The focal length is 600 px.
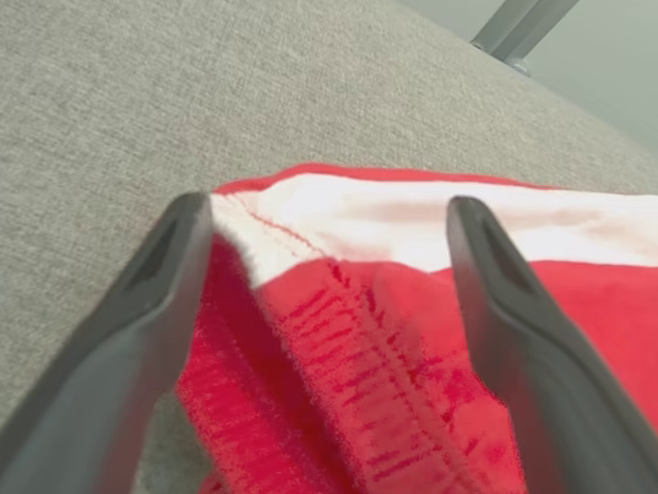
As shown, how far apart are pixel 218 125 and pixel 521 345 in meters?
0.126

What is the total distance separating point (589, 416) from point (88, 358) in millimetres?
58

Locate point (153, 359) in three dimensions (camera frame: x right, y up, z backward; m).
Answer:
(-0.023, -0.014, -0.078)

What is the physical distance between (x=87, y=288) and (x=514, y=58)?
2.098ft

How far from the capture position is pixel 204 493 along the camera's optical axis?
4.80 inches

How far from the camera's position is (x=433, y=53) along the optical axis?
0.294 metres

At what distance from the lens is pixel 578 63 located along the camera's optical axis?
2.201ft

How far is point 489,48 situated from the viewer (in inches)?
25.93

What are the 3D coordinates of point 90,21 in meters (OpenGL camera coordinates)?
(-0.075, 0.070, -0.177)

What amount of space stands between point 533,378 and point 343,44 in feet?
0.652

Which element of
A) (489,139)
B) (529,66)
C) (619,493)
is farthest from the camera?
(529,66)

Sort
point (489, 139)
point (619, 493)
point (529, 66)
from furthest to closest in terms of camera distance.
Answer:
point (529, 66)
point (489, 139)
point (619, 493)

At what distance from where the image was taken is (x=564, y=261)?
0.221 metres

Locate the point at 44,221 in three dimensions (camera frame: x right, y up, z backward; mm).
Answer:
(-66, 6, -136)

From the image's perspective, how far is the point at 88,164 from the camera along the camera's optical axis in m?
0.150

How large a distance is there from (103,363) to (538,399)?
52mm

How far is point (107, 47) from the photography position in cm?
17.5

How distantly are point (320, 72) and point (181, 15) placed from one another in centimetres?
5.5

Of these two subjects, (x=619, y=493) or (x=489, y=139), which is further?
(x=489, y=139)

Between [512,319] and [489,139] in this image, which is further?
[489,139]

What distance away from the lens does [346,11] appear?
0.270 m

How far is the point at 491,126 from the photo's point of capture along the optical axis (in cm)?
26.9
